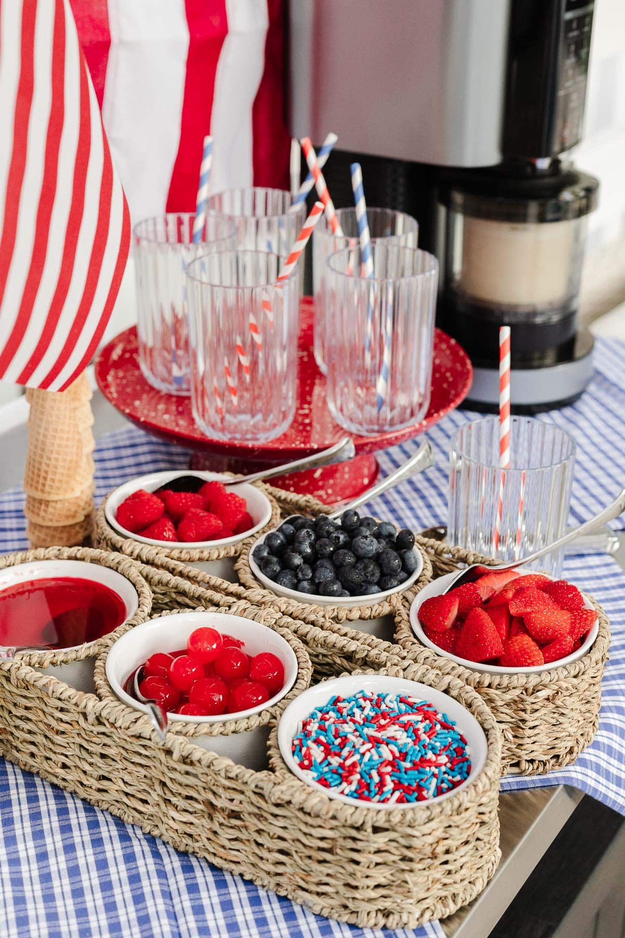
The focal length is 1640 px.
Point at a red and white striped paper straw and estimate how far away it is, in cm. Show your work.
Pixel: (502, 423)
Edges: (495, 548), (506, 325)
Apparent size = sqrt((506 - 495)^2 + (548 - 325)^2) = 223 px
True size: about 15.6 cm
Distance from the camera = focal length * true size / apparent size = 1640 * 15.6 / 223 = 114.7 cm
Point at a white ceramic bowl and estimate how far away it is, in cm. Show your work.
Pixel: (380, 686)
Edges: (281, 717), (485, 736)
Apparent size = sqrt((485 - 281)^2 + (736 - 717)^2) = 205 px
True size: about 11.8 cm
Distance from the camera = focal length * true size / apparent size = 1640 * 11.8 / 205 = 94.4 cm
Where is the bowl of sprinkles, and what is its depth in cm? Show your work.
Pixel: (382, 742)
Edges: (278, 731), (485, 753)
Apparent size = sqrt((485 - 278)^2 + (753 - 731)^2) = 208 px
True size: about 11.6 cm
Distance from the camera = focal length * true size / apparent size = 1640 * 11.6 / 208 = 91.5 cm
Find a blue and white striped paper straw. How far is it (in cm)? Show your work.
Pixel: (363, 248)
Edges: (358, 163), (369, 364)
Apparent size = sqrt((369 - 358)^2 + (364 - 163)^2) = 201 px
True size: about 15.7 cm
Distance from the camera = focal length * true size / apparent size = 1640 * 15.7 / 201 = 128.1 cm
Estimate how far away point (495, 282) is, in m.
1.45
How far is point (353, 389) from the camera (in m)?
1.26
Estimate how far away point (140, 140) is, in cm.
139.6
